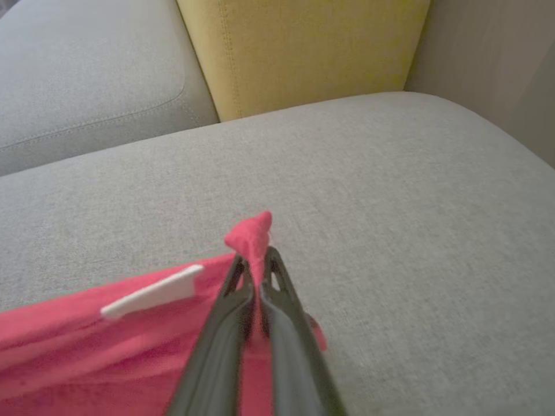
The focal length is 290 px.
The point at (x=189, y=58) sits 53 cm from the camera.
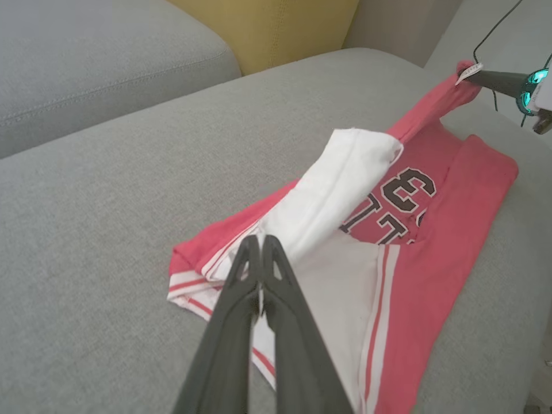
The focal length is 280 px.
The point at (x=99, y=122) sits 41 cm from the camera.
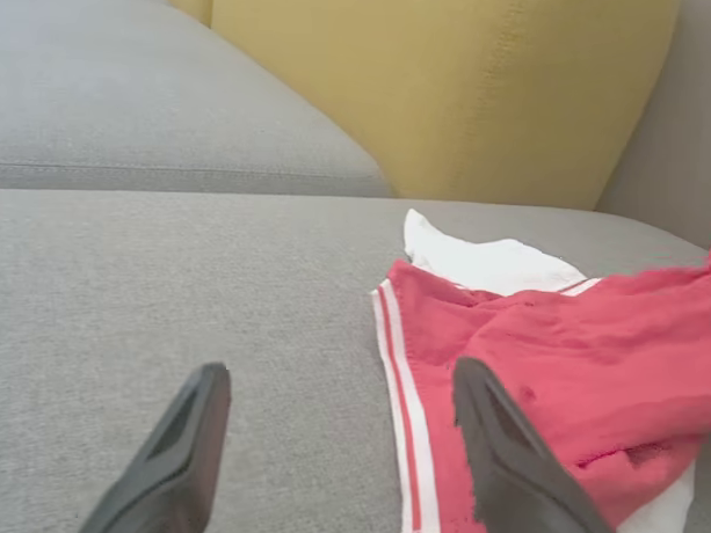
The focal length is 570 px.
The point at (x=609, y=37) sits 72 cm from the camera.
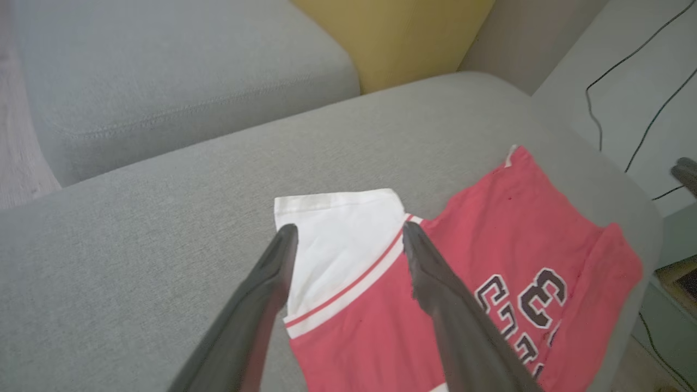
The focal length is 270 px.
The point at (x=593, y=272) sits 32 cm from the camera.
